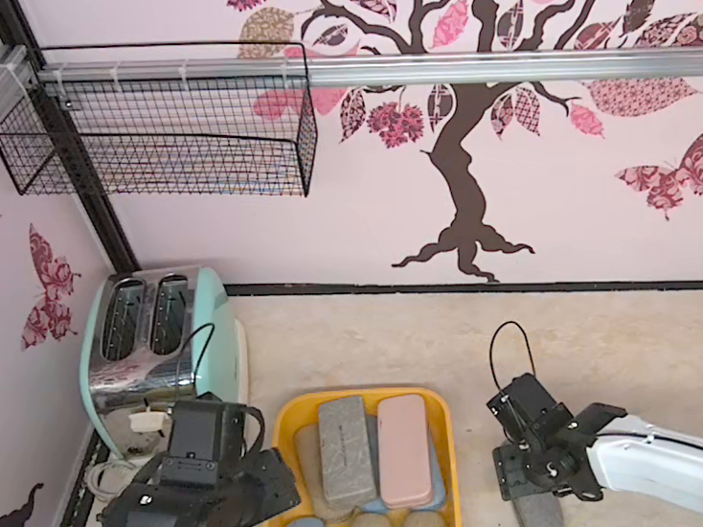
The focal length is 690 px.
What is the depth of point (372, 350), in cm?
114.7
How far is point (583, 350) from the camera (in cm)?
115.4
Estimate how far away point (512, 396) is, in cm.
75.1
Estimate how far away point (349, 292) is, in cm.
126.0
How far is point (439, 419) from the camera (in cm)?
98.9
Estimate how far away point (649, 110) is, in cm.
103.9
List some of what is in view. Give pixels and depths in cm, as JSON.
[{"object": "blue glasses case", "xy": [374, 506], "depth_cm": 92.0}]
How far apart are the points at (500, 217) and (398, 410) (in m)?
0.409
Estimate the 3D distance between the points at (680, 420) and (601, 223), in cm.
36.6
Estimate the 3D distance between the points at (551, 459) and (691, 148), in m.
0.652
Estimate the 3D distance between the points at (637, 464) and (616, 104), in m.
0.630
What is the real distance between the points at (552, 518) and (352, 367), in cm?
40.9
